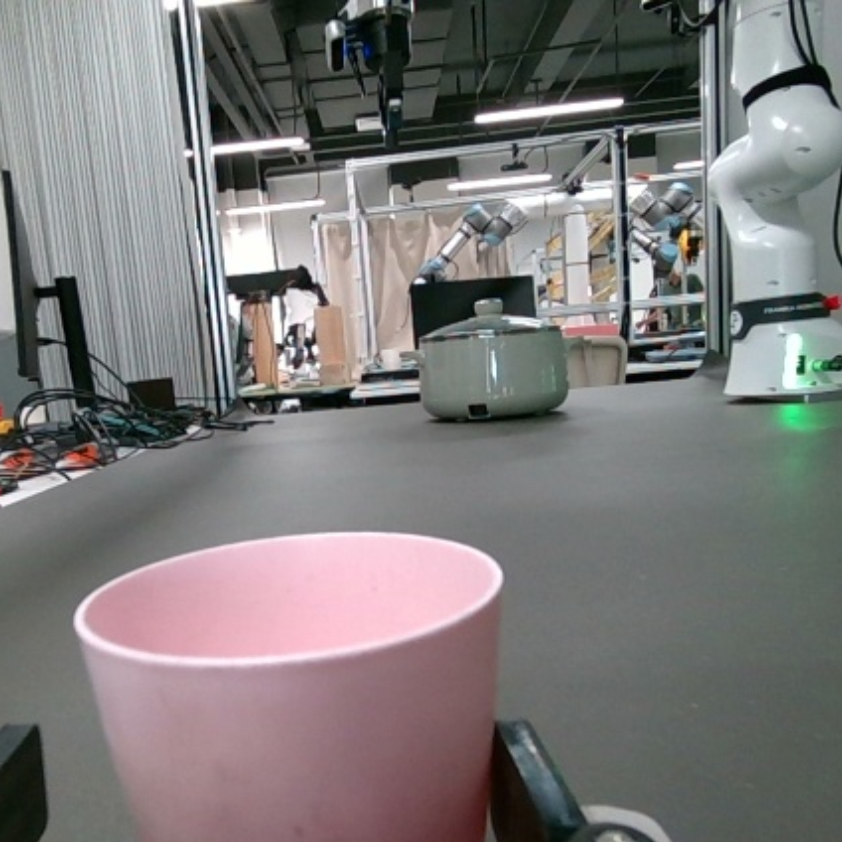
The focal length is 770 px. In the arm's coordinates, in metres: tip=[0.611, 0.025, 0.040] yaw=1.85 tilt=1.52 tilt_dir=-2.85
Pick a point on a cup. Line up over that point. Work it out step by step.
Cup: pixel (292, 733)
Going straight down, the gripper lands at: (272, 775)
Gap right in the picture ≈ 0.010 m
Gap up in the picture ≈ -0.048 m, ignoring height (the point only appears above the landing spot because of the viewpoint)
Picture right, in the arm's axes = (cos(yaw), sin(yaw)) = (cos(1.85), sin(1.85)) = (-0.276, 0.961)
Picture up, in the arm's axes = (-sin(yaw), cos(yaw)) = (-0.961, -0.276)
Move = gap right * picture right + gap up * picture up = 0.010 * (-0.276, 0.961) + (-0.048) * (-0.961, -0.276) = (0.043, 0.023) m
Target = tip + move = (0.611, 0.025) + (0.043, 0.023) = (0.654, 0.048) m
Distance to move = sqrt(0.043^2 + 0.023^2) = 0.049 m
Lined up already (within 0.02 m)? 0.049 >= 0.02, so no
